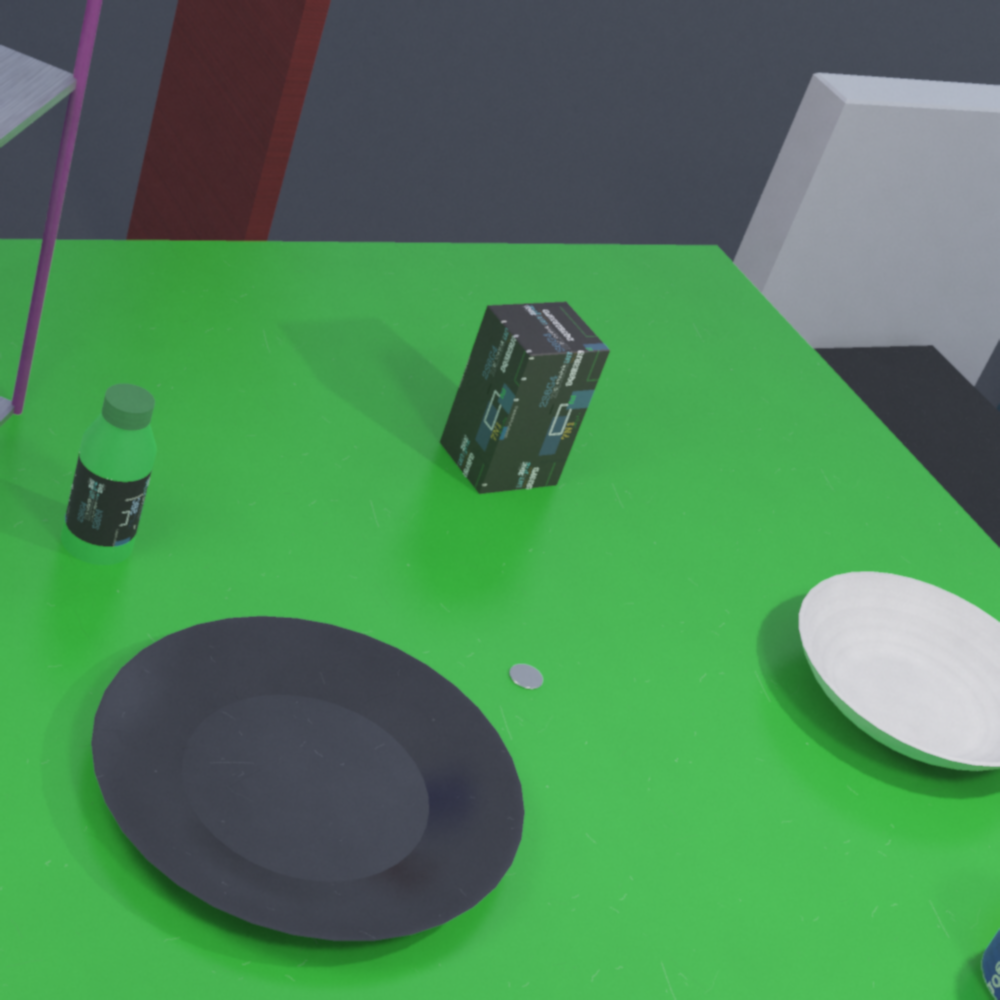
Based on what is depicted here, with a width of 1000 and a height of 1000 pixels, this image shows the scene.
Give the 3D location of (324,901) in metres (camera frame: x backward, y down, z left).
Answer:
(-1.047, 0.215, 0.094)

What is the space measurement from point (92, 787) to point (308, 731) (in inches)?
5.44

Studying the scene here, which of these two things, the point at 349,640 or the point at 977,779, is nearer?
the point at 349,640

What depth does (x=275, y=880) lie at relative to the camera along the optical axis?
1.05 meters

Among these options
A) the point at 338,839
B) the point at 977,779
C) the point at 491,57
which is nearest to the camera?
the point at 338,839

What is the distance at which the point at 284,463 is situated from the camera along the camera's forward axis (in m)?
1.37

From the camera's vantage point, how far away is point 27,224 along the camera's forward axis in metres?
2.84

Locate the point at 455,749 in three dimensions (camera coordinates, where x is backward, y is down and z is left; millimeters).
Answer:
(-1169, 149, 27)

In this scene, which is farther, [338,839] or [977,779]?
[977,779]

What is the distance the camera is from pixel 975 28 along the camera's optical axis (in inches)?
191.96

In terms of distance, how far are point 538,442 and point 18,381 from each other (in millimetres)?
364

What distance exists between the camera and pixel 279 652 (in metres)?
1.19

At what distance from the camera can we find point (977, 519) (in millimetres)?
2550

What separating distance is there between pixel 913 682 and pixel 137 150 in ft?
6.75

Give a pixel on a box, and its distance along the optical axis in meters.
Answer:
(523, 396), 1.360 meters

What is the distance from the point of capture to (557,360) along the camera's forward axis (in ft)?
4.44

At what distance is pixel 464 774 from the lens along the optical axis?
115.5 centimetres

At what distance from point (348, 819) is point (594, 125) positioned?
2771 millimetres

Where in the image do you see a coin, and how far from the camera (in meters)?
(526, 676), 1.258 meters
